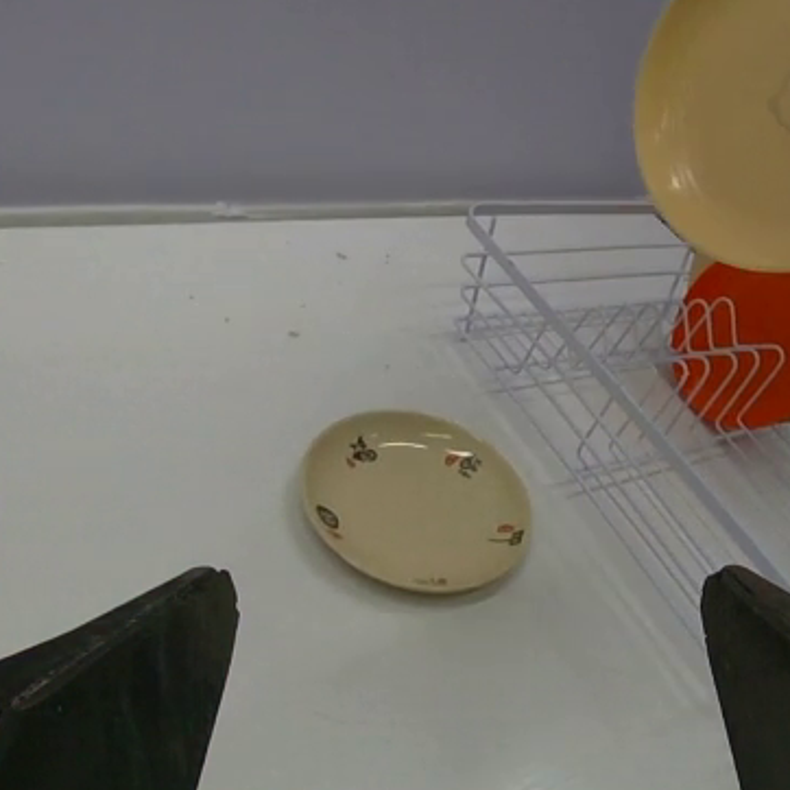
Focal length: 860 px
Query: Would the small orange-red plate at pixel column 753, row 332 have to move rightward in the picture to reach its centre?
[A] yes
[B] no
Result: [B]
Query: If air were blown at the small orange-red plate at pixel column 753, row 332 from the photo's middle outward, which way would the small orange-red plate at pixel column 753, row 332 be pushed, left or right?
[A] left
[B] right
Result: [B]
